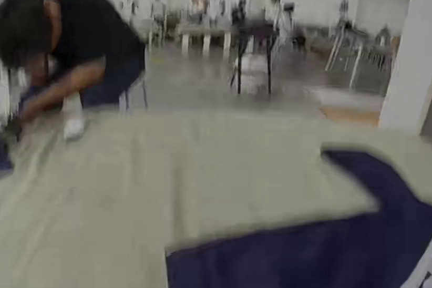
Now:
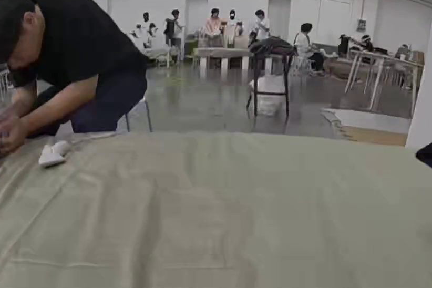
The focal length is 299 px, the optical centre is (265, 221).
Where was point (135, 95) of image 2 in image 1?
[135, 75]
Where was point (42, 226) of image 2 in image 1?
[85, 185]
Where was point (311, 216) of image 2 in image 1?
[297, 177]
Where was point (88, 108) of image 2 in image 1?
[95, 87]
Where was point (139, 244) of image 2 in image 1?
[170, 194]
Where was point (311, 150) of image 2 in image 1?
[295, 127]
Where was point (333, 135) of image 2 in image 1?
[314, 113]
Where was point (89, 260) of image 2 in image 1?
[133, 207]
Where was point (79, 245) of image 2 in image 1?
[121, 197]
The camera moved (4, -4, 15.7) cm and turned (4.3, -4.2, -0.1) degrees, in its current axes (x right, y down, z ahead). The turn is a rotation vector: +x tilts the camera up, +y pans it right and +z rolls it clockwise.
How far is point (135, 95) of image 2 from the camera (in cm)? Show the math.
Same point in image 1: (135, 75)
Lens distortion: too large to triangulate
Depth ~ 104.6 cm
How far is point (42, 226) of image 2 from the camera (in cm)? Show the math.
Same point in image 1: (85, 185)
Lens distortion: too large to triangulate
Depth ~ 39.9 cm
